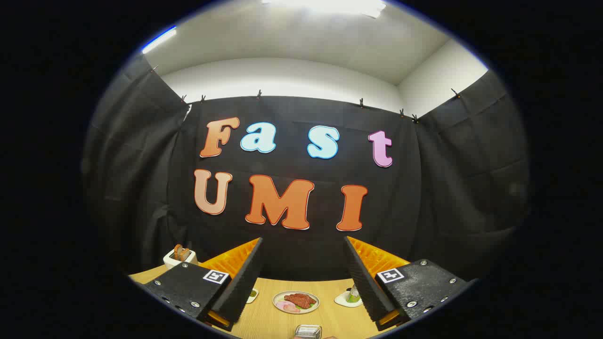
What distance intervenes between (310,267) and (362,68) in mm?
2358

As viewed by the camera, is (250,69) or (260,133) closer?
(260,133)

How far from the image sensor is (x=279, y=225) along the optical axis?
77.5 centimetres

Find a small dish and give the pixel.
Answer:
[347,299]

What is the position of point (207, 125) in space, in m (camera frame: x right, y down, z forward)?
(-0.693, -0.413, 0.888)

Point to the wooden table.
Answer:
[264, 320]

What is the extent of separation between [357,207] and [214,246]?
908mm

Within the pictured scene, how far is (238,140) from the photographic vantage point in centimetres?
86.5

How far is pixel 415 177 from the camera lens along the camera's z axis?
82.3 centimetres

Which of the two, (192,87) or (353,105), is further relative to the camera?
(192,87)

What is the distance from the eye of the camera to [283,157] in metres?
0.840

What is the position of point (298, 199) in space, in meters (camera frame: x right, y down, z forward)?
(-0.036, 0.146, 0.796)

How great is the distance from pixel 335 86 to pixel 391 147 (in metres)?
1.026

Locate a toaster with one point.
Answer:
(180, 256)

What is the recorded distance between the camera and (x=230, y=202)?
0.792 meters

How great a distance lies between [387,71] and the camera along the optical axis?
130.3 centimetres

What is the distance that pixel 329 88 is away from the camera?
1341 mm

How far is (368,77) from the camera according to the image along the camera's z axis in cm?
146.1

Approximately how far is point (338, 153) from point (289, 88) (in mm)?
985

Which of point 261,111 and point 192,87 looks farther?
point 192,87
